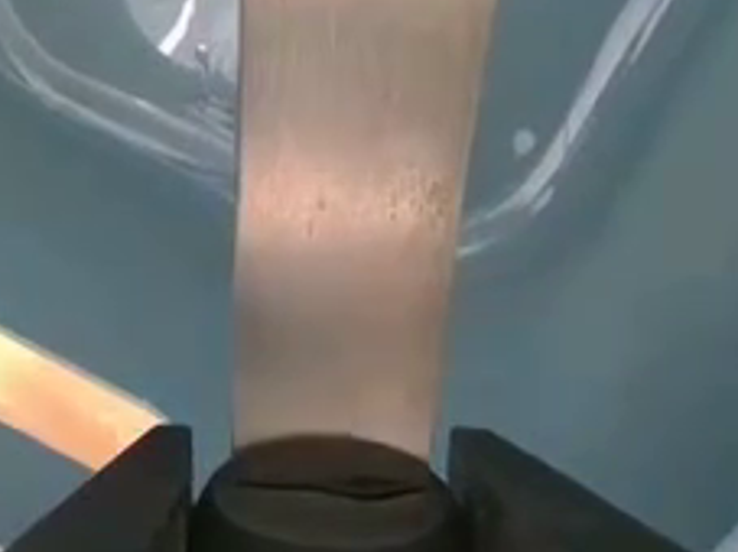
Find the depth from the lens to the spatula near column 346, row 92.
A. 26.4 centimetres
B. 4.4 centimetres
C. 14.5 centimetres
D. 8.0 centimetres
D
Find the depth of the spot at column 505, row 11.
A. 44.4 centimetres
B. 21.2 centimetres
B
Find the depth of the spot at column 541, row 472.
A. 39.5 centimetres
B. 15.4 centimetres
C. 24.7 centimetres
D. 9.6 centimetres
D
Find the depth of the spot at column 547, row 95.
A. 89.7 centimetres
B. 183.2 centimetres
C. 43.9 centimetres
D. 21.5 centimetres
D
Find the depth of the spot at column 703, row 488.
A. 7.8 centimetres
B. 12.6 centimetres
B
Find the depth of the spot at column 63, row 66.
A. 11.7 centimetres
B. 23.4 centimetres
B
